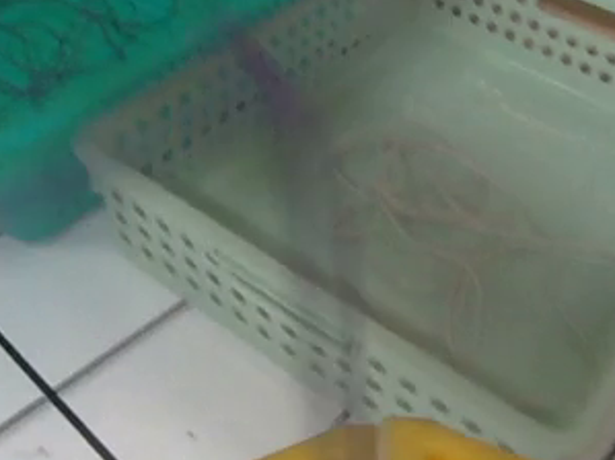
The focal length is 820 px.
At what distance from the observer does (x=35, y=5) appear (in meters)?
0.578

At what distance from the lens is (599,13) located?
51.9 centimetres

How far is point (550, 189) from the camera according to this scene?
488mm

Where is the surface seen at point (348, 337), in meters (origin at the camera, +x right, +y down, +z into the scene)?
(0.017, 0.042, 0.326)

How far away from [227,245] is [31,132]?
93 millimetres

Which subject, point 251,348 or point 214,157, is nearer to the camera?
point 251,348

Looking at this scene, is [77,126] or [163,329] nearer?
[77,126]

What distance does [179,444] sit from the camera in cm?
36.4

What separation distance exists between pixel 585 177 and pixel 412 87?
132 millimetres

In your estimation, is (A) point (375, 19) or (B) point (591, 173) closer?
(B) point (591, 173)

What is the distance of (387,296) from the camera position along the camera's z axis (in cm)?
42.4

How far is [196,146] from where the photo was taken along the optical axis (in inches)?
17.69

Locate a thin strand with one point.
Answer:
[463, 216]

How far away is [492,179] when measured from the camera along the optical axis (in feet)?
1.611

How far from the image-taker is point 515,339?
1.341 ft

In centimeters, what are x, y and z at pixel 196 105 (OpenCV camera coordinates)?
(-5.8, -6.6, 43.0)

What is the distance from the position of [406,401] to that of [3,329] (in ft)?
0.642

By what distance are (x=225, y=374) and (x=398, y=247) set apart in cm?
12.1
